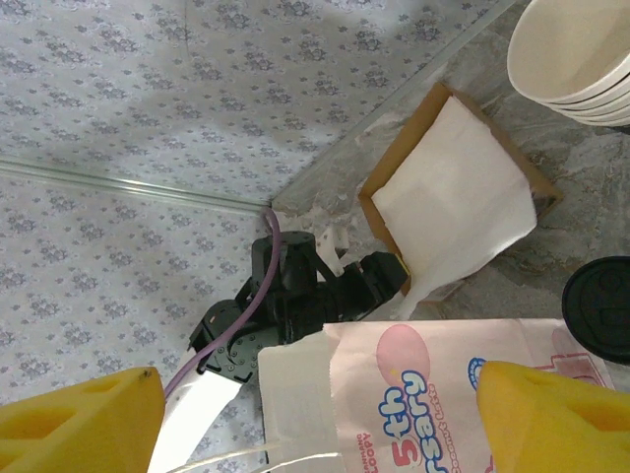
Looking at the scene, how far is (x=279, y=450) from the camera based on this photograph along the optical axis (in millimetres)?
286

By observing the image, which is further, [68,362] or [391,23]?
[68,362]

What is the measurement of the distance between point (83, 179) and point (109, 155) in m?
0.116

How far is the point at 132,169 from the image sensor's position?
890 mm

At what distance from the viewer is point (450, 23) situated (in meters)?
0.558

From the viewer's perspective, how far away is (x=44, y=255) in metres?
0.806

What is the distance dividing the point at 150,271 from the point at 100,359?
21.3cm

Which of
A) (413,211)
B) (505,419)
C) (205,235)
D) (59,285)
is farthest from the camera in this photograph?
(205,235)

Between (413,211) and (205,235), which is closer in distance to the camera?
(413,211)

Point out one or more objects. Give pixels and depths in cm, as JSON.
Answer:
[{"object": "bag", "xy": [394, 404], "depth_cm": 23.1}]

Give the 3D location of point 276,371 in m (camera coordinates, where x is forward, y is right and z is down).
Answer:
(0.294, -0.031, 0.103)

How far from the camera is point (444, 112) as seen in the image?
53.2 cm

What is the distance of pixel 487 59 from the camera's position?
1.679 ft

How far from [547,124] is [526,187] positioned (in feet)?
0.323

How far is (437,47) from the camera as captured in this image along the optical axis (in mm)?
599

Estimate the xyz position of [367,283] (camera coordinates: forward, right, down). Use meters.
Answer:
(0.473, 0.063, 0.057)

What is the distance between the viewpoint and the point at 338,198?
78.0 cm

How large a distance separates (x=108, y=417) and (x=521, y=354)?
31.6 centimetres
